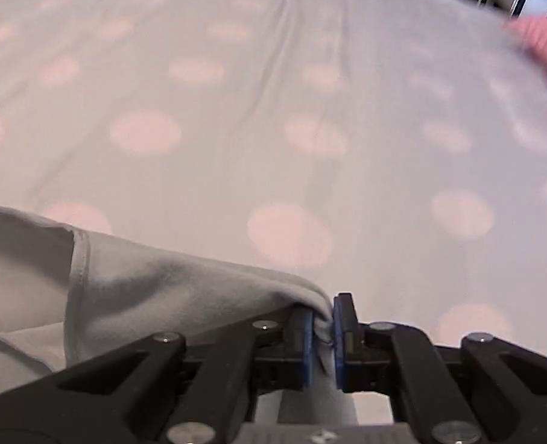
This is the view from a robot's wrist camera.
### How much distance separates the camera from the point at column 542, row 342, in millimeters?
347 mm, roughly.

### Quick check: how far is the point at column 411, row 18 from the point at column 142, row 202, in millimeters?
Close to 824 mm.

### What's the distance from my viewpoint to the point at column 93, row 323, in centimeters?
It's 16.3 cm away.

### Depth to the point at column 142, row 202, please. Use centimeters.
39.1 cm from the camera.

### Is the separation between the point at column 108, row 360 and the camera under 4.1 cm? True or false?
False

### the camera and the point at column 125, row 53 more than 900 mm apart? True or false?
False

